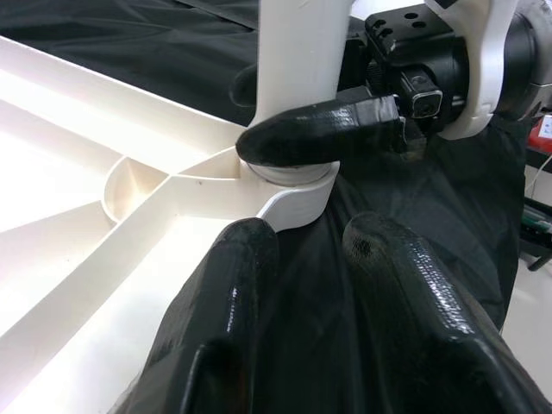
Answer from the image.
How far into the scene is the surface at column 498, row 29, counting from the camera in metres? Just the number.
0.128
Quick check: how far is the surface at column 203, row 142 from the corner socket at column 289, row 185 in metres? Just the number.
0.070
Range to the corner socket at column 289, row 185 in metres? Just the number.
0.156
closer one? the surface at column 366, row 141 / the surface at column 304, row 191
surface at column 366, row 141
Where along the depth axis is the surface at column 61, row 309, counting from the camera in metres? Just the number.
0.118
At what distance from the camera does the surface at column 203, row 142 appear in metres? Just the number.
0.199
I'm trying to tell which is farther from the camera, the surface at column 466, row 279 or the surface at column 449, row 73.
surface at column 466, row 279
